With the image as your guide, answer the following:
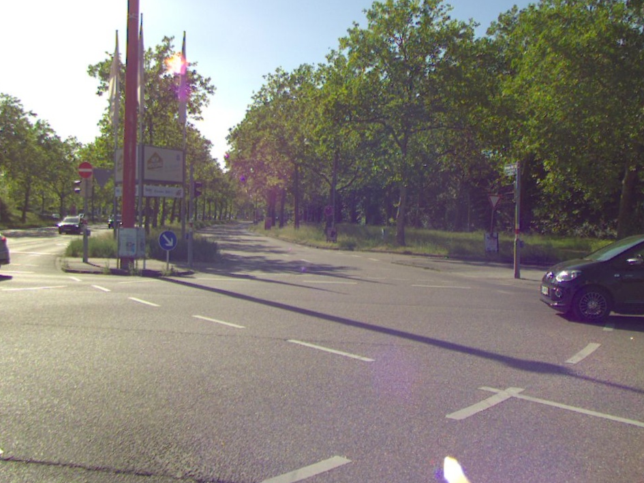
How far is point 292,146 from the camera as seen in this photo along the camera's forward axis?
53.6 metres

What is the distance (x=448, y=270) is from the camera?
74.8 ft

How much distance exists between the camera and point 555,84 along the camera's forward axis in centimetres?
4079

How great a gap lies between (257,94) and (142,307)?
5966cm

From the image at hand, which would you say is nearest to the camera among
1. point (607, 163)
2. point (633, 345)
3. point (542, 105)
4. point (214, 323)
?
point (633, 345)

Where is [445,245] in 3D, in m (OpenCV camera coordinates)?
(6.39, 0.20, 36.04)

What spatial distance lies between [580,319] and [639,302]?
984 mm

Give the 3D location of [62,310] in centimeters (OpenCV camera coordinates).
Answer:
(-411, 105, 1047)

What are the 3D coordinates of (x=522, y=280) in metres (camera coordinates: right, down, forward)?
(5.58, 1.04, 19.54)

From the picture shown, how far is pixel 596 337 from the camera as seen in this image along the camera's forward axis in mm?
9306

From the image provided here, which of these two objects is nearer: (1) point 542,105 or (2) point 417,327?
(2) point 417,327

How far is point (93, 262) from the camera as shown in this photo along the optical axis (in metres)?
22.6

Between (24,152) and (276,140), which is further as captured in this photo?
(24,152)

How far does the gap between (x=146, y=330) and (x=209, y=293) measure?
4880 millimetres

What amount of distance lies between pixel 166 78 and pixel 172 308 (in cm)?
2640

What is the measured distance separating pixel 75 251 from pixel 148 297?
51.2ft

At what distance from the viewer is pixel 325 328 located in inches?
368

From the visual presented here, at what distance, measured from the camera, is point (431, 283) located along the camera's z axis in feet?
56.6

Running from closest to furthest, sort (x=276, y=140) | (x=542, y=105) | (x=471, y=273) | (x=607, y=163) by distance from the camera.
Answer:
(x=471, y=273)
(x=542, y=105)
(x=607, y=163)
(x=276, y=140)

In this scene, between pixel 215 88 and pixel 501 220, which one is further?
pixel 501 220

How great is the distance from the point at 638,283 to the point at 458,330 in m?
3.64

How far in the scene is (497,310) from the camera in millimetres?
12103

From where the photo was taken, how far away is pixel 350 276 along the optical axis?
19.0 m
